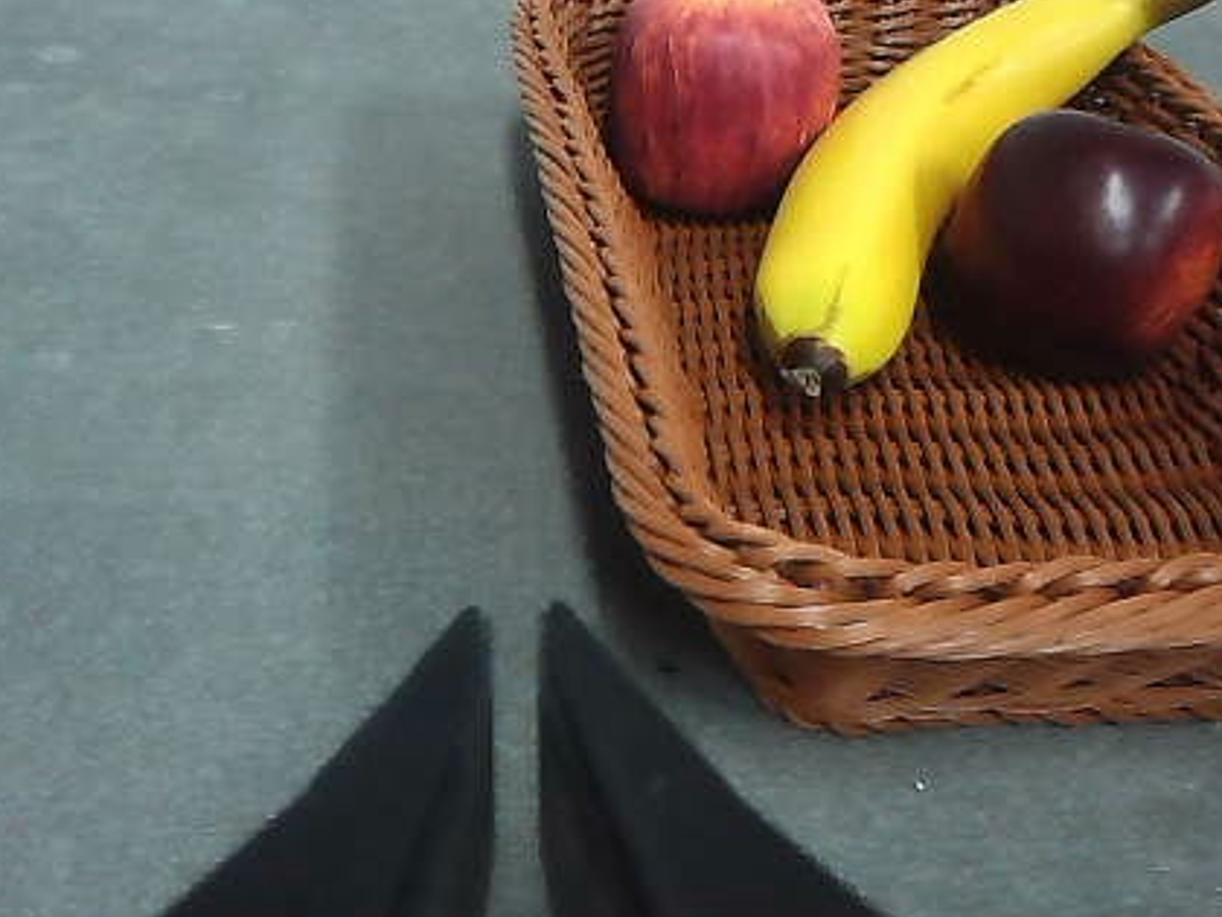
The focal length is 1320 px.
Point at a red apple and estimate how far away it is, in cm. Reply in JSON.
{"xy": [725, 77], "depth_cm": 37.7}
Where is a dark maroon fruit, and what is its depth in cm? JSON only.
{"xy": [1083, 231], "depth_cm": 31.9}
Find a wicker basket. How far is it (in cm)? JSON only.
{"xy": [932, 604], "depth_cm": 21.2}
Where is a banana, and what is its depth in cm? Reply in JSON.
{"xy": [917, 152], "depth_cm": 36.8}
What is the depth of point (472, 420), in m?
0.339
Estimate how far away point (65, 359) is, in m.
0.353
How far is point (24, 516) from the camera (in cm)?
30.1
